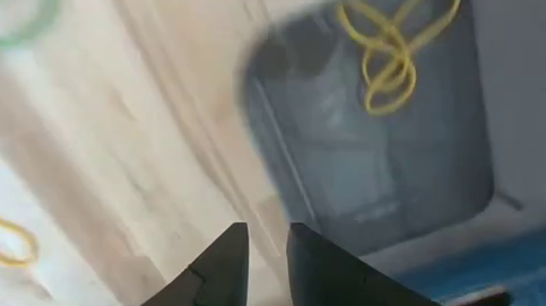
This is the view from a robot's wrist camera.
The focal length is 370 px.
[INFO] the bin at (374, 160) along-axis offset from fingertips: 13.4 cm
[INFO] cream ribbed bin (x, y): not found
